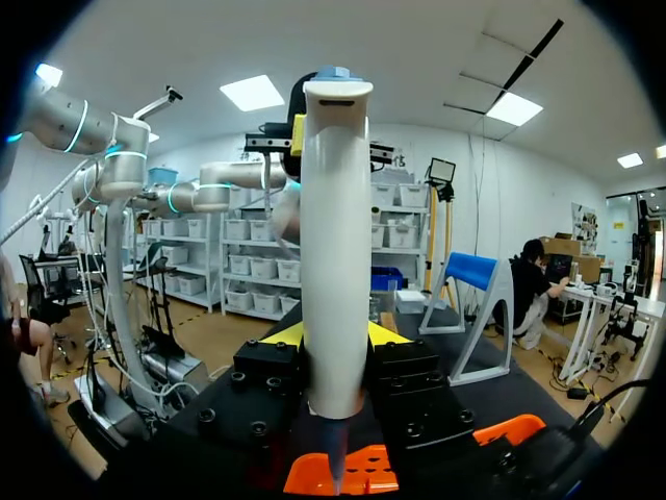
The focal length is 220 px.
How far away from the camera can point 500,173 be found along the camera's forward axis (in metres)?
2.413

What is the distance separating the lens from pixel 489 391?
0.948 ft

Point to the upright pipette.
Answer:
(335,241)

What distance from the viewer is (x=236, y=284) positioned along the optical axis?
2.785 m

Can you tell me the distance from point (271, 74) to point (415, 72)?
140.7 cm

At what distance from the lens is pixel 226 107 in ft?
7.098

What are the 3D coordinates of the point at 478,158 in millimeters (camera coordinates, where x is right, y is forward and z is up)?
(1972, 2456, 1180)

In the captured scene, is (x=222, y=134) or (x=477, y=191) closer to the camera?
(x=477, y=191)

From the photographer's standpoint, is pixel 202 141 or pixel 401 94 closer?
pixel 401 94

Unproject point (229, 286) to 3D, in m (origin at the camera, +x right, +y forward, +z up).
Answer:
(-1.455, 2.672, -0.589)

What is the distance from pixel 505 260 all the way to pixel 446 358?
0.296 meters

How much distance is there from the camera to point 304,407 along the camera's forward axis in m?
0.304

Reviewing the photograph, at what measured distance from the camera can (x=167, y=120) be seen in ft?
6.840

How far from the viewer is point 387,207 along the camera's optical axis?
2.154 meters

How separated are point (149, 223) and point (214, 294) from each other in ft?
5.941

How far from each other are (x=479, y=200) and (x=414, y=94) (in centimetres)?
160.9

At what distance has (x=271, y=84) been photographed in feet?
5.895

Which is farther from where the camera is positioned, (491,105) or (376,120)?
(376,120)
